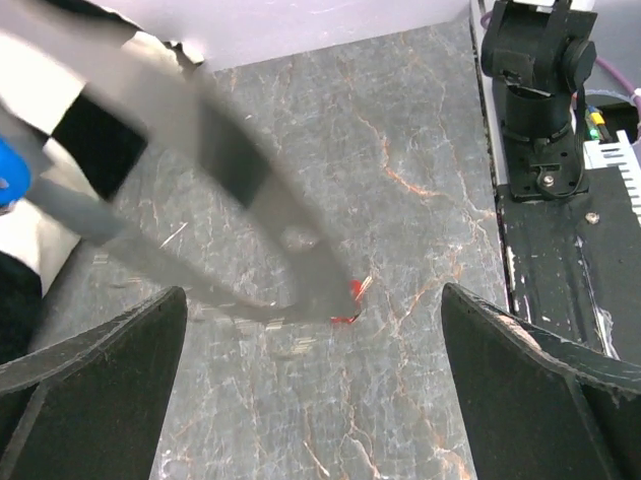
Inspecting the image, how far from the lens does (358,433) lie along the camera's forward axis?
355mm

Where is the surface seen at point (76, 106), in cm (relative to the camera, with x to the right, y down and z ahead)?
(-31.6, -17.4, 56.3)

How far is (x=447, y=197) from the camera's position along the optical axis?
18.38 inches

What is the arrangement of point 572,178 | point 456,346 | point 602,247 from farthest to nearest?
point 572,178 > point 602,247 > point 456,346

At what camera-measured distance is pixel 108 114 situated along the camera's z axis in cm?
60.8

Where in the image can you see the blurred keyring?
(266, 199)

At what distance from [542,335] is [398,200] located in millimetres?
389

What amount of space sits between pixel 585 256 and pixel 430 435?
206 mm

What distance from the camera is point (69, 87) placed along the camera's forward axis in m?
0.56

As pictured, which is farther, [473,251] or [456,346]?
[473,251]

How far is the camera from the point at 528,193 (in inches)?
16.94

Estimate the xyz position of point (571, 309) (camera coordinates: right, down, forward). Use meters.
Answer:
(0.208, 0.057, 0.363)

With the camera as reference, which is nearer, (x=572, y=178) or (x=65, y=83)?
(x=572, y=178)

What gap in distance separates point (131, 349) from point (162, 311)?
0.02 meters

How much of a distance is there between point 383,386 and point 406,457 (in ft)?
0.19

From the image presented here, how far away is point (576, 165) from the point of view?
1.407 feet

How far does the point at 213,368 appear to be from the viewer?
428mm

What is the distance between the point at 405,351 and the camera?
38.3 cm
